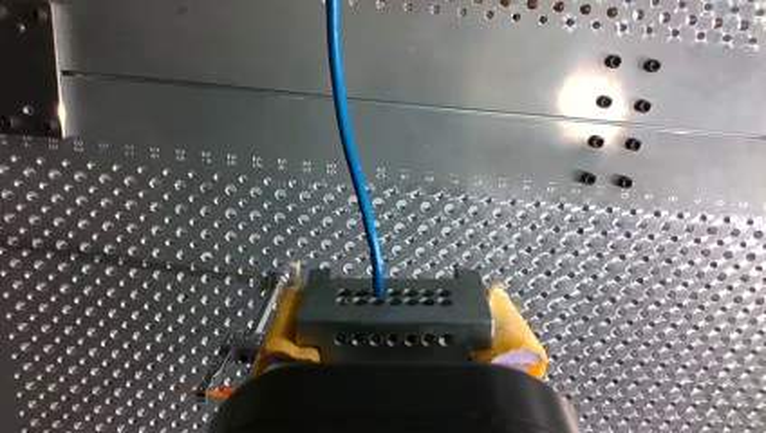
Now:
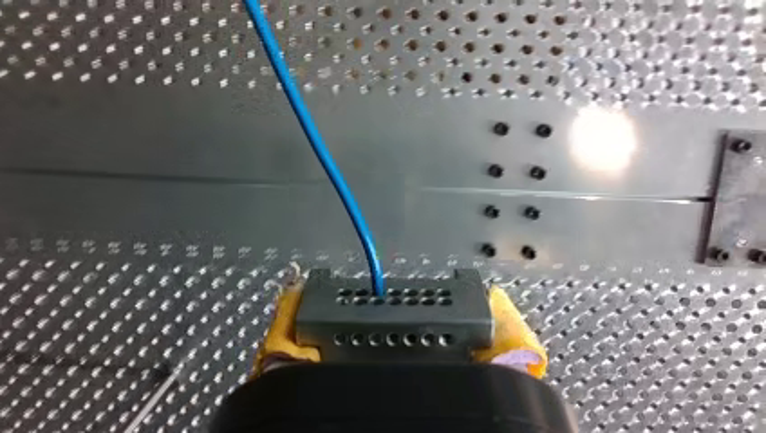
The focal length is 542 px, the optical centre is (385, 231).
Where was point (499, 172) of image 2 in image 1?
[607, 103]
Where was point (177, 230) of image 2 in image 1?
[295, 145]
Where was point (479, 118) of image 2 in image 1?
[595, 49]
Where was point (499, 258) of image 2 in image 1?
[596, 186]
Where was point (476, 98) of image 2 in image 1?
[592, 30]
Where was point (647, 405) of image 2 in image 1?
[711, 328]
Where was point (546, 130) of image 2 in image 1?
[654, 66]
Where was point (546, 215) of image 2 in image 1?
[646, 147]
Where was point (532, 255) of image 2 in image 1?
[628, 184]
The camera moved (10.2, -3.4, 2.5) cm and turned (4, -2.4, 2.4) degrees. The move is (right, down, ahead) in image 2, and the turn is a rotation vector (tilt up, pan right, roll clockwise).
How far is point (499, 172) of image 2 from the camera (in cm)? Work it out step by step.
Same point in image 1: (607, 103)
Lens distortion: small
With the camera's turn undone = (607, 103) rotated by (-4, 2.4, -2.4) degrees = (626, 131)
Shift in x = 626 - 499 = 127 px
Pixels from centre = 626 - 385 = 241 px
Depth = (focal length × move right - pixels from centre × move ahead) / shift = (542 × 10.2 - 241 × 2.5) / 127 = (5528.4 - 602.5) / 127 = 4925.9 / 127 = 38.8 cm
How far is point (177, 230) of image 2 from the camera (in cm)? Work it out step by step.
Same point in image 1: (295, 145)
Lens distortion: small
With the camera's turn undone = (295, 145) rotated by (-4, 2.4, -2.4) degrees = (316, 187)
Shift in x = 316 - 177 = 139 px
Pixels from centre = 316 - 385 = -69 px
Depth = (focal length × move right - pixels from centre × move ahead) / shift = (542 × 10.2 - (-69) × 2.5) / 139 = (5528.4 - (-172.5)) / 139 = 5700.9 / 139 = 41.0 cm
